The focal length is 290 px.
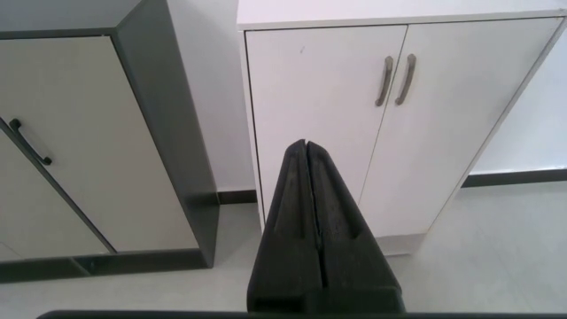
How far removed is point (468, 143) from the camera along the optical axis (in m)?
0.736

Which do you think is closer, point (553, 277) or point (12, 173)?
point (12, 173)

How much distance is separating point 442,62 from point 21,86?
30.61 inches

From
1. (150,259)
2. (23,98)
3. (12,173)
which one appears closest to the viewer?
(23,98)

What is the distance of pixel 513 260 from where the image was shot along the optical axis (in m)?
1.132

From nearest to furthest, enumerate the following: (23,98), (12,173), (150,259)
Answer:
(23,98), (12,173), (150,259)

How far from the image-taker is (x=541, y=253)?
1150 millimetres

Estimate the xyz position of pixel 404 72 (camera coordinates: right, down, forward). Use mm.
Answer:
(239, -180, 568)

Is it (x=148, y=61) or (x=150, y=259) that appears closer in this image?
(x=148, y=61)

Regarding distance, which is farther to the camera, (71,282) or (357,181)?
(71,282)

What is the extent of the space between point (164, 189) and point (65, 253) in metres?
0.472

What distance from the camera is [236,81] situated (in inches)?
35.06

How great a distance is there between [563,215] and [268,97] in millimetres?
1482

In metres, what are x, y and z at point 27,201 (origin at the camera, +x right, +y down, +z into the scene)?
(-0.642, 0.096, 0.718)

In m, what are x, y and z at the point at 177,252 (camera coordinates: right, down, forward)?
(-0.352, 0.297, 0.966)

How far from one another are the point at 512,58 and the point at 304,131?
439 millimetres

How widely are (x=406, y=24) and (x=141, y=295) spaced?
44.29 inches

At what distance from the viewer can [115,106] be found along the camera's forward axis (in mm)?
555

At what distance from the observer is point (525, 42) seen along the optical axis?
54.6cm

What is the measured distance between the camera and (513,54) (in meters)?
0.563

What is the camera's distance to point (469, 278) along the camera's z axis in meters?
1.087

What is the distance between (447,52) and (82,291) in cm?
130.4

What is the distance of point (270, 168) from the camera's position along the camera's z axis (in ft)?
2.440
